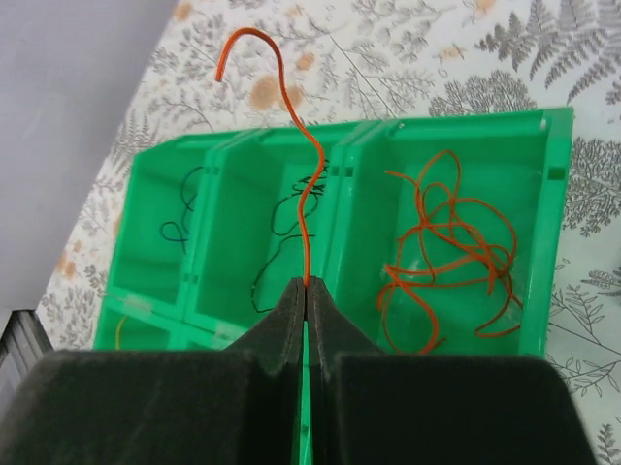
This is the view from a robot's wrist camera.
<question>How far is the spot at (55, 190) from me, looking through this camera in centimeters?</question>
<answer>58.9 centimetres</answer>
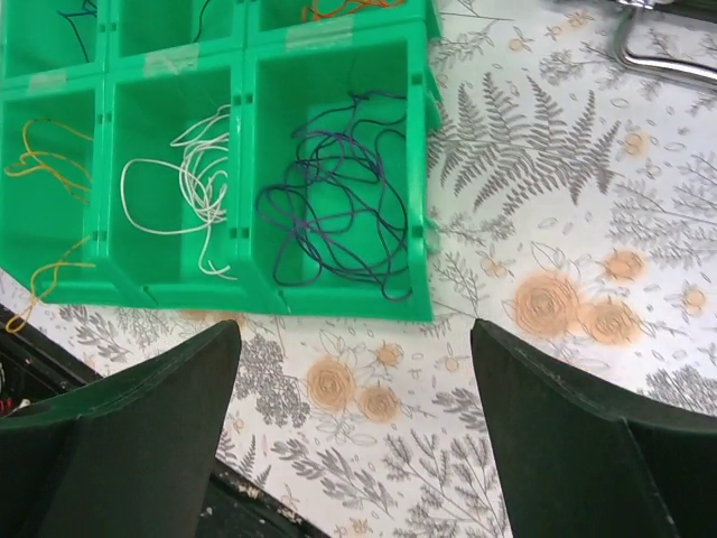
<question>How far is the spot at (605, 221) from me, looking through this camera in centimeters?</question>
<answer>29.4 centimetres</answer>
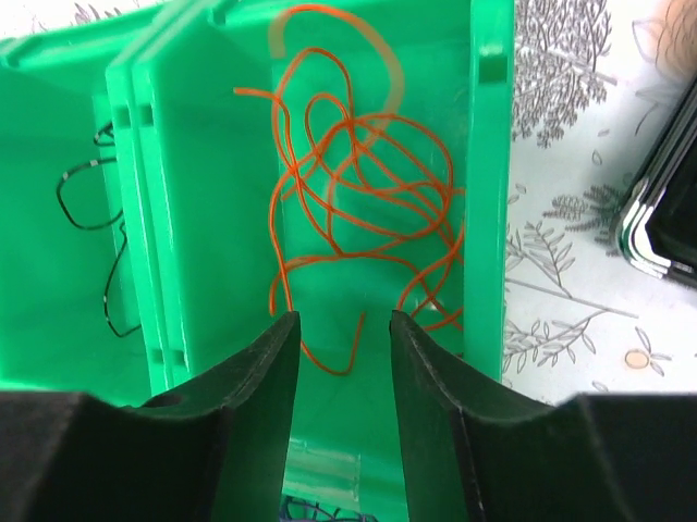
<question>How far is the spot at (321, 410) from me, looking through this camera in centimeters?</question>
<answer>16.5 centimetres</answer>
